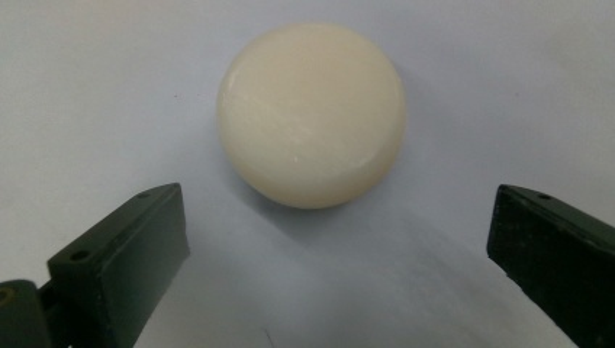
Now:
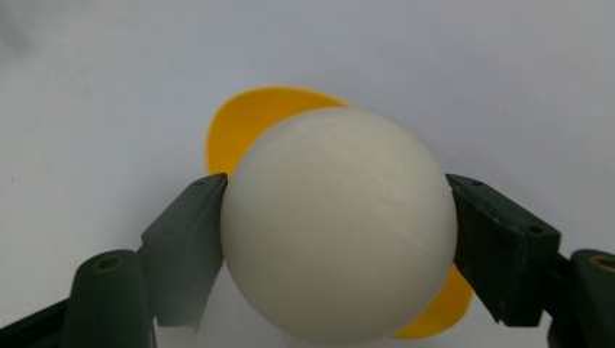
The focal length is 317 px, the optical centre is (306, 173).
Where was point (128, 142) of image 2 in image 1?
out of view
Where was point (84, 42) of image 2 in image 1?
out of view
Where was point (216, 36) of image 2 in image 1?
out of view
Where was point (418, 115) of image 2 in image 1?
out of view
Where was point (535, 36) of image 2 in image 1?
out of view
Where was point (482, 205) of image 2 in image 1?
on the gripper
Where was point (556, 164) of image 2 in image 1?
out of view
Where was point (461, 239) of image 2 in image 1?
on the gripper
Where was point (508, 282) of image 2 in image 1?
on the gripper
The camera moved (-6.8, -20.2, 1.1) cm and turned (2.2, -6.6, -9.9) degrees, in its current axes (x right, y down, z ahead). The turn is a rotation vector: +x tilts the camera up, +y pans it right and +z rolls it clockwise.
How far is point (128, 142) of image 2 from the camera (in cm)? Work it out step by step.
Match in image 1: out of view, so can't triangulate
Depth ≈ 20.6 cm
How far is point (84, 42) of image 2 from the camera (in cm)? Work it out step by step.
Match in image 1: out of view, so can't triangulate
Depth ≈ 23.2 cm
